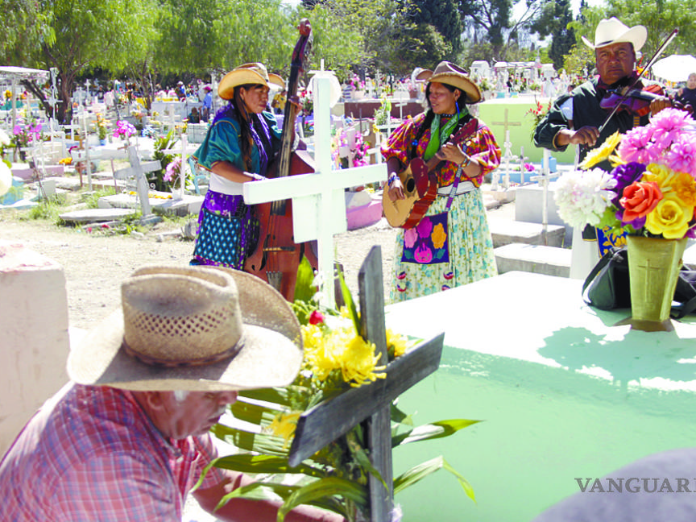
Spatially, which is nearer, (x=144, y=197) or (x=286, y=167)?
(x=286, y=167)

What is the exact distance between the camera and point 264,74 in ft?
12.5

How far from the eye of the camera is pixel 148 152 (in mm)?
15005

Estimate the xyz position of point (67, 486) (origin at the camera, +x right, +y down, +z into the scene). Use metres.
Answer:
(-0.51, 0.41, 1.31)

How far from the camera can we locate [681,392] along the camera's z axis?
72.5 inches

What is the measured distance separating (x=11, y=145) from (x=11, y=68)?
54.8 ft

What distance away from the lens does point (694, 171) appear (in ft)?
6.77

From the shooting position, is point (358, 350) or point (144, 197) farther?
point (144, 197)

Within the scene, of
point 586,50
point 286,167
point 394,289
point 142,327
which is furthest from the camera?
point 586,50

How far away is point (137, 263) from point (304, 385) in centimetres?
635

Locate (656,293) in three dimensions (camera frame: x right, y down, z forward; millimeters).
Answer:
(927, 98, 2209)

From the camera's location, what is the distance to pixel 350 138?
12.2 metres

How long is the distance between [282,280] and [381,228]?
5269 millimetres

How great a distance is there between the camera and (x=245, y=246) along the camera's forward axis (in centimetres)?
385

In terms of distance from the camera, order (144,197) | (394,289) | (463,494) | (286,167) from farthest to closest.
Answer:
(144,197) > (394,289) > (286,167) > (463,494)

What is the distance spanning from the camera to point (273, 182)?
2.62 m

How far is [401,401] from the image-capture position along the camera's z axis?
2.37 m

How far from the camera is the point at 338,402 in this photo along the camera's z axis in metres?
1.38

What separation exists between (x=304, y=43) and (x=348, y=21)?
1541 inches

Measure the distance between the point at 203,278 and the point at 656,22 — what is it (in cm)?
4419

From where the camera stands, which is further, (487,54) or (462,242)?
(487,54)

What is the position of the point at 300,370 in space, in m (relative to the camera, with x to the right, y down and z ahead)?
(-0.10, 0.23, 1.50)

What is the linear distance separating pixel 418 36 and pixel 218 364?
4952 centimetres
